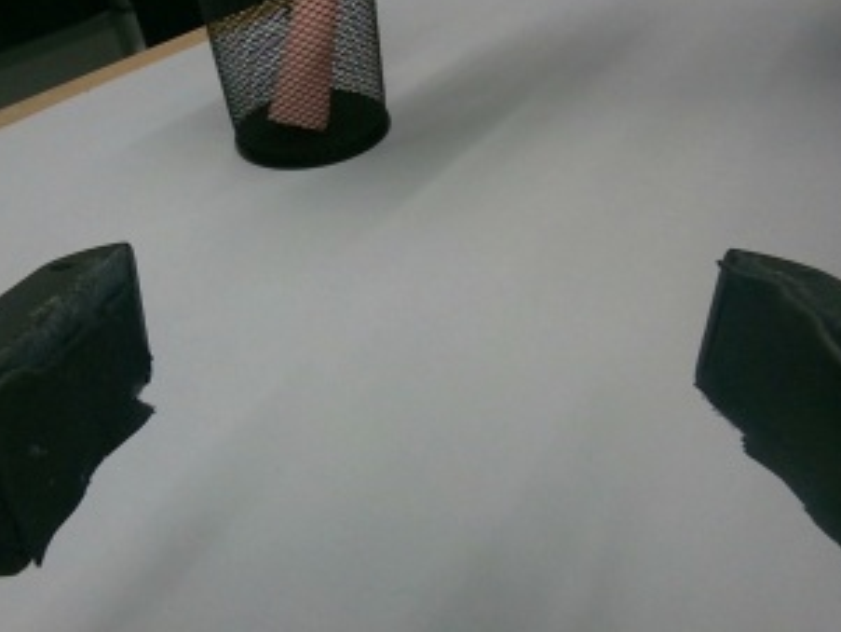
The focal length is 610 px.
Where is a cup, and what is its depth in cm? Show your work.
Position in the image: (305, 74)
Endpoints: (218, 68), (379, 51)
Apparent size = √((379 − 218)² + (68 − 51)²) = 162 px
Physical size ≈ 7.7 cm
Distance = focal length × physical size ÷ apparent size = 610 × 7.7 ÷ 162 = 29.0 cm
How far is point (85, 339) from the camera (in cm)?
8.0
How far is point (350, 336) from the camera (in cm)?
20.6
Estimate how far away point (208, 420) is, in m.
0.184
